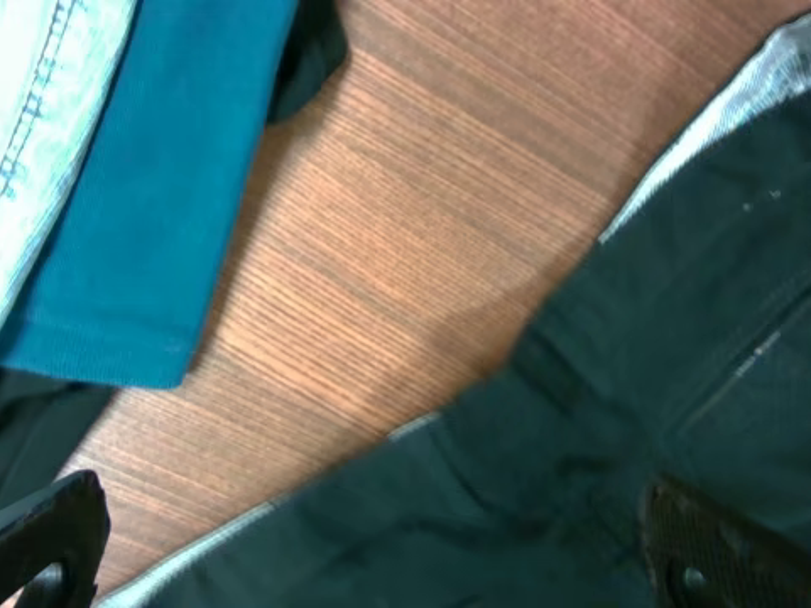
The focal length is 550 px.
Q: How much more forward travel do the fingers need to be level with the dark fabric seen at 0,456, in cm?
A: 9.0
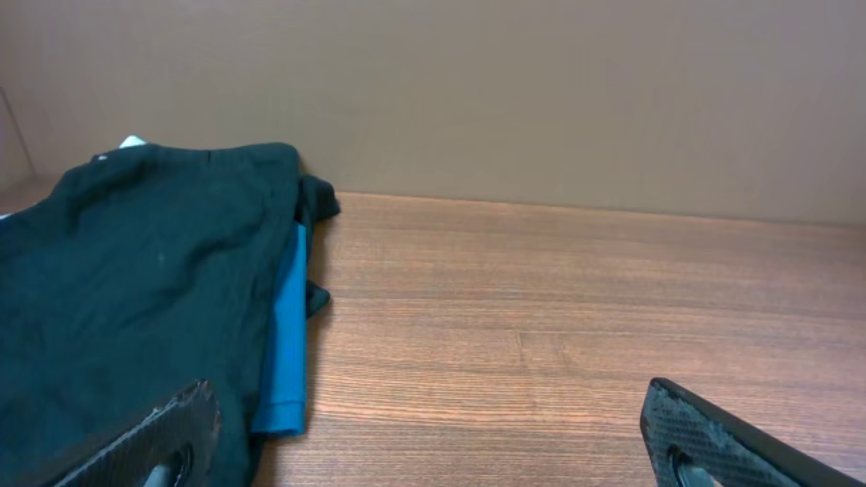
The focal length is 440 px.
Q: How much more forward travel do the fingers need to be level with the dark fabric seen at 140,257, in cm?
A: 22.7
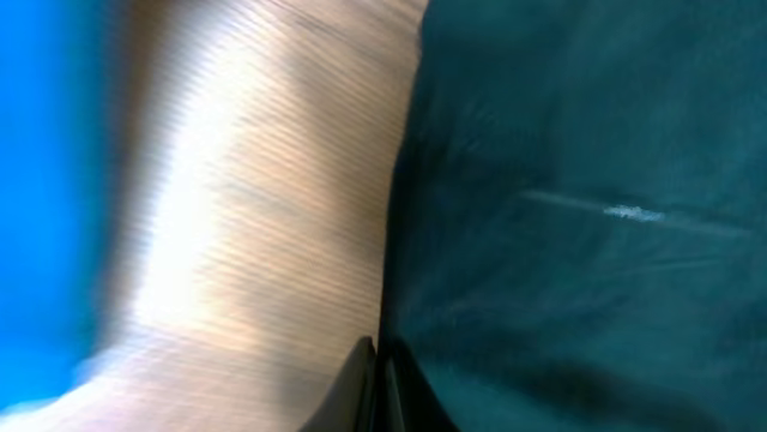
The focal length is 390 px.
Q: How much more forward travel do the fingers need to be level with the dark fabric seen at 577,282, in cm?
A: 5.2
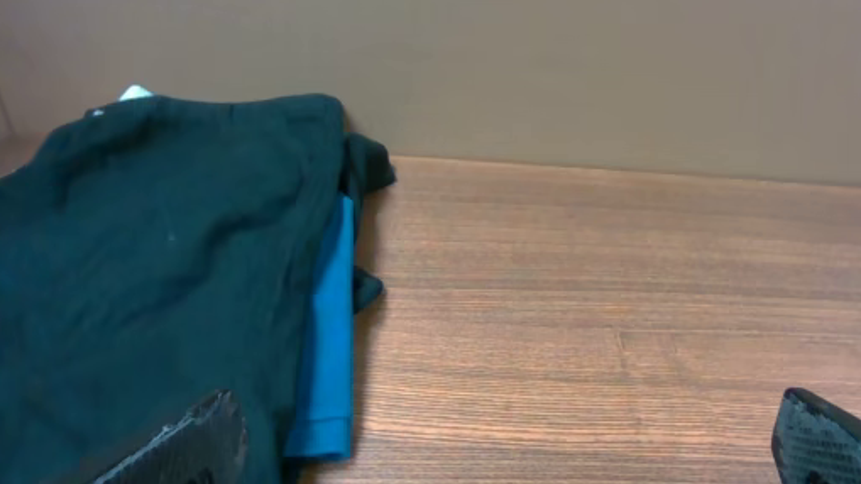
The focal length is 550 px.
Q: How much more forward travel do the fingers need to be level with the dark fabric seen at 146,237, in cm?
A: 22.7
